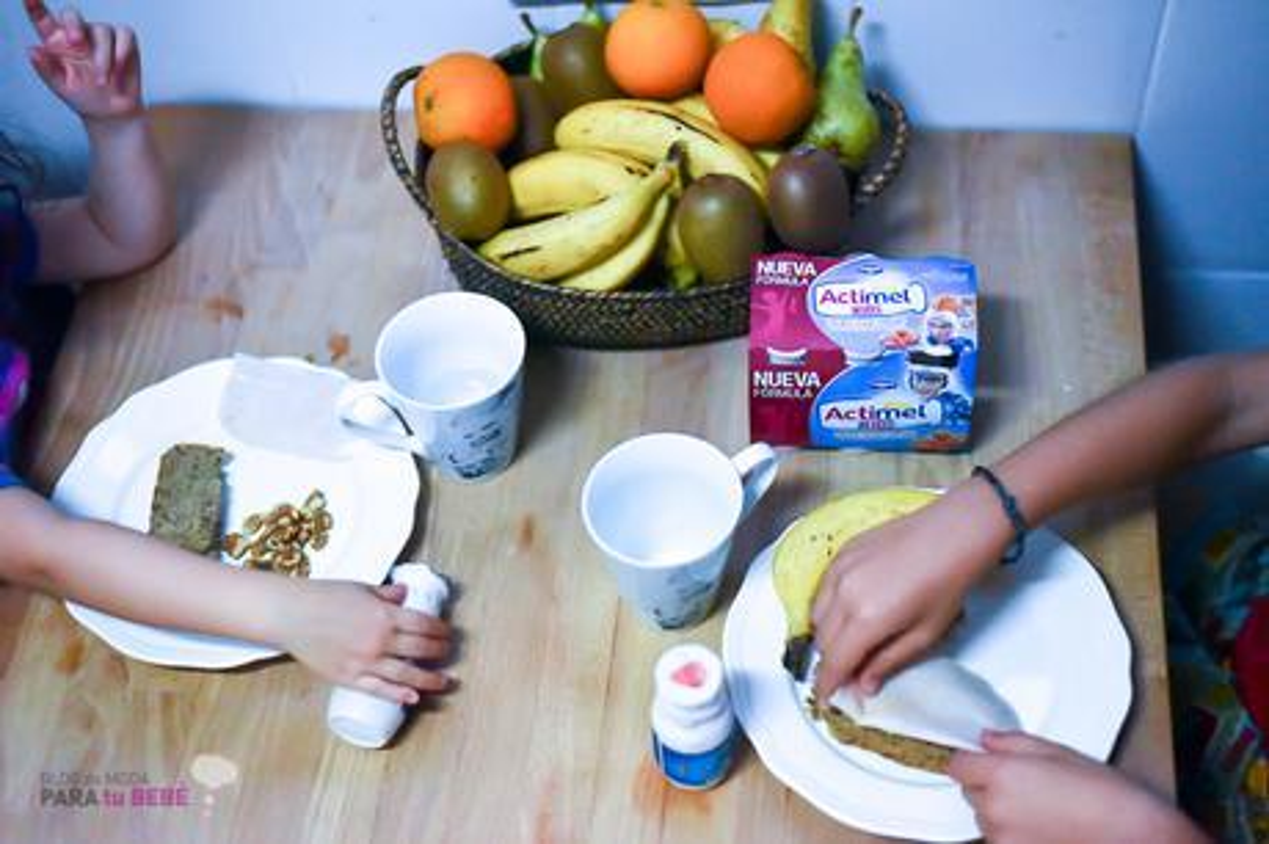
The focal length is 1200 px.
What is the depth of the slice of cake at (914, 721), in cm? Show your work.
Endpoints: (811, 707), (1019, 729)
Physical size ≈ 11.9 cm
Size in the image = √((1019 − 811)² + (729 − 707)²) = 209 px
Depth = focal length × physical size / size in the image = 1200 × 11.9 / 209 = 68.3 cm
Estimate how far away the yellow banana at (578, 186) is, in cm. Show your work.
Endpoints: (512, 203), (648, 170)
Physical size ≈ 10.1 cm
Size in the image = √((648 − 512)² + (203 − 170)²) = 140 px
Depth = focal length × physical size / size in the image = 1200 × 10.1 / 140 = 86.6 cm
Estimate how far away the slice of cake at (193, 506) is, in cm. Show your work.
Endpoints: (195, 443), (185, 549)
Physical size ≈ 7.4 cm
Size in the image = √((195 − 185)² + (549 − 443)²) = 106 px
Depth = focal length × physical size / size in the image = 1200 × 7.4 / 106 = 83.8 cm
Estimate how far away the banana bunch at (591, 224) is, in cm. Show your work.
Endpoints: (479, 252), (679, 147)
Physical size ≈ 16.0 cm
Size in the image = √((679 − 479)² + (252 − 147)²) = 226 px
Depth = focal length × physical size / size in the image = 1200 × 16.0 / 226 = 85.0 cm
